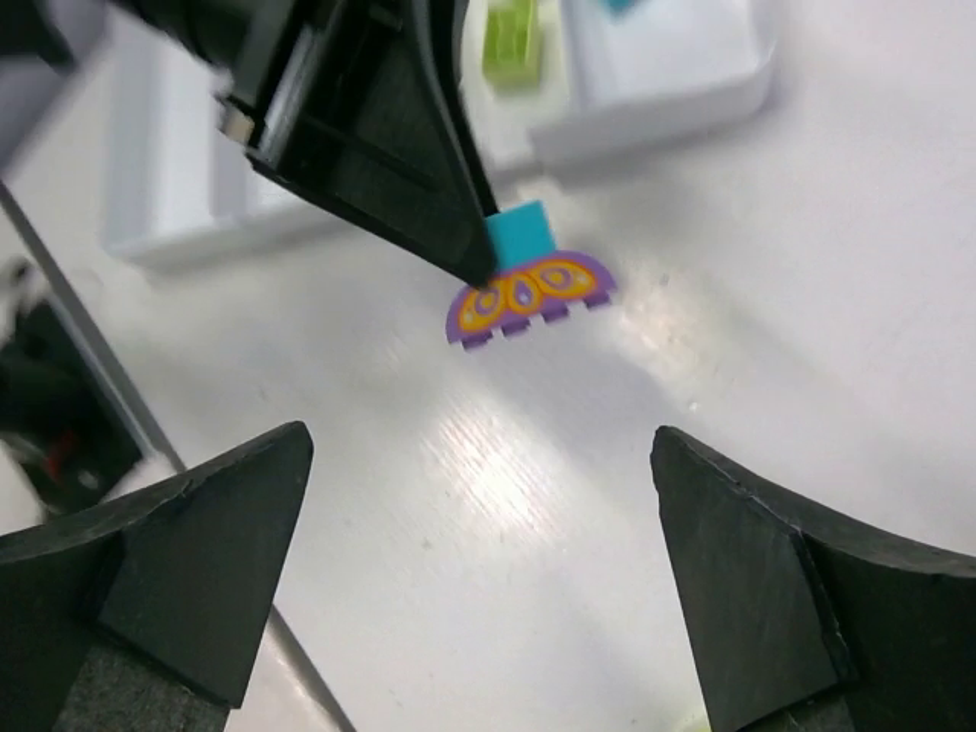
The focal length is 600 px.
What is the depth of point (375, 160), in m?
0.196
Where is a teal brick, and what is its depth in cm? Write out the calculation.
Pixel: (525, 237)
Edge pixels: (493, 244), (548, 225)
Size in the image = √((548 − 493)² + (244 − 225)²) = 58 px
Actual size ≈ 2.0 cm
Depth = focal length × actual size ÷ size in the image = 600 × 2.0 ÷ 58 = 20.7 cm
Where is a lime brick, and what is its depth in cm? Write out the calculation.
Pixel: (511, 41)
Edge pixels: (484, 46), (542, 46)
Size in the image = 542 − 484 = 58 px
Actual size ≈ 3.6 cm
Depth = focal length × actual size ÷ size in the image = 600 × 3.6 ÷ 58 = 37.2 cm
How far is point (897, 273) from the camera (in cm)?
29.6
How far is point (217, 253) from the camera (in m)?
0.452
